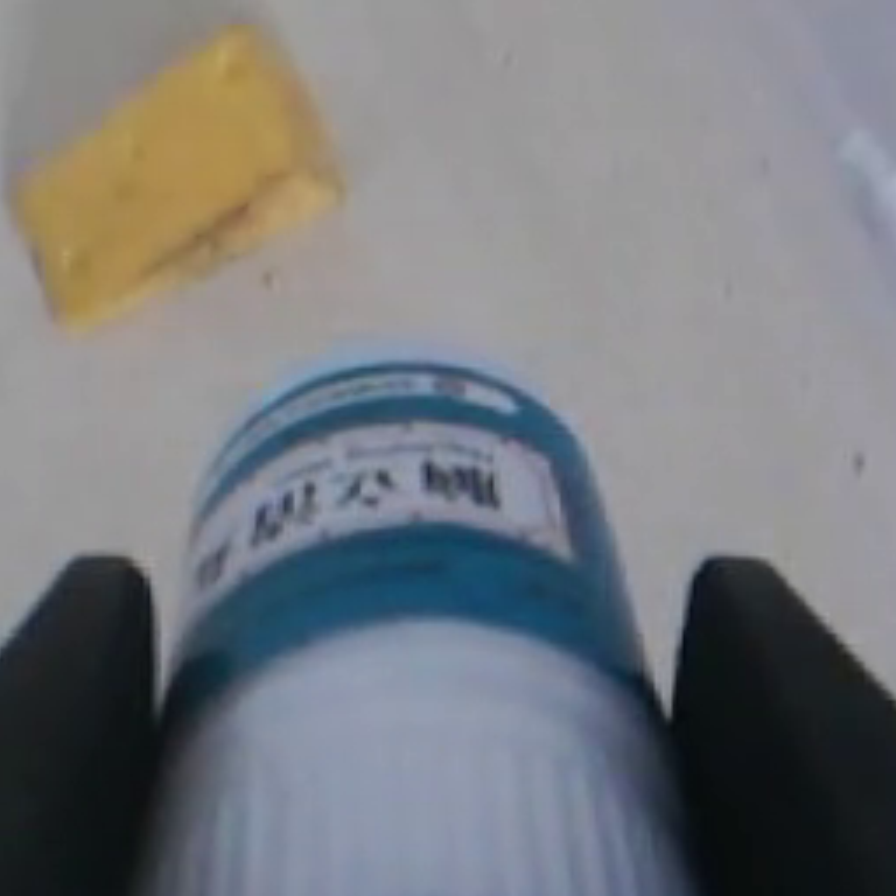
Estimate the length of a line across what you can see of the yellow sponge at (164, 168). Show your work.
Physical size ~ 3.9 cm
Opposite edges: (130, 100), (212, 263)
Size in the image = sqrt((212 - 130)**2 + (263 - 100)**2) = 182 px
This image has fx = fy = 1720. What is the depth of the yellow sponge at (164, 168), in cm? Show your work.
Distance from the camera = focal length * physical size / size in the image = 1720 * 3.9 / 182 = 36.9 cm
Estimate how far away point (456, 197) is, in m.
0.404
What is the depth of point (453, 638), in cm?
9.5
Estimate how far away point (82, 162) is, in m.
0.378
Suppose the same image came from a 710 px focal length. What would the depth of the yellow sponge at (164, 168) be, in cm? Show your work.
Distance from the camera = focal length * physical size / size in the image = 710 * 3.9 / 182 = 15.2 cm
